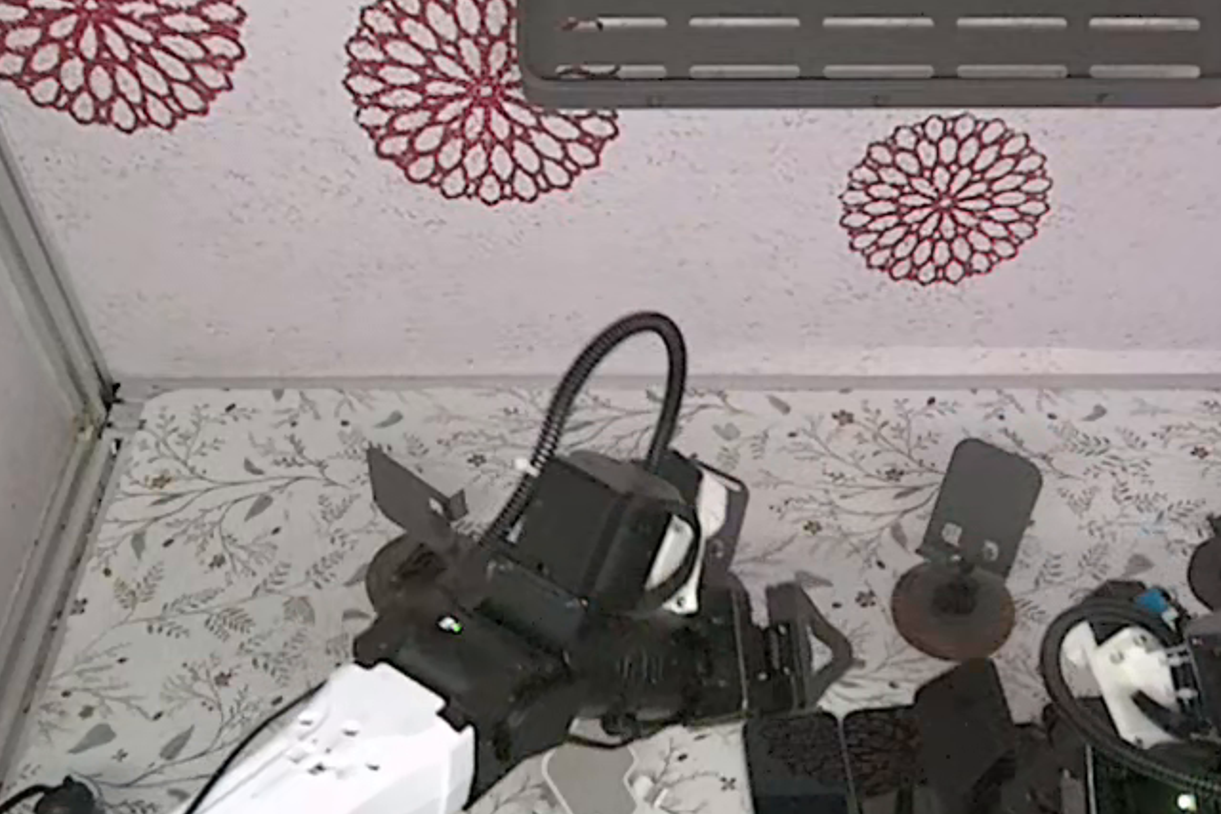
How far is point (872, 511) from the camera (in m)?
1.155
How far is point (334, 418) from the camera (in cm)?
122.4
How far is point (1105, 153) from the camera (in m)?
1.115
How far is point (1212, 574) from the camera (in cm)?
111.5
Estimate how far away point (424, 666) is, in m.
0.581
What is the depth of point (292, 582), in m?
1.110
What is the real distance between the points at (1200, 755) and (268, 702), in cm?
66.2
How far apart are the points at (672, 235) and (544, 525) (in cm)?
59.4
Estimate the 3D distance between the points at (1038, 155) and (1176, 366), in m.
0.277
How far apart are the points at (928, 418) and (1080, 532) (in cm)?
16.9
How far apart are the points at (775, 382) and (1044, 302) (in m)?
0.244
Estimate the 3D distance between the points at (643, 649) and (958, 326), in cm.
66.4
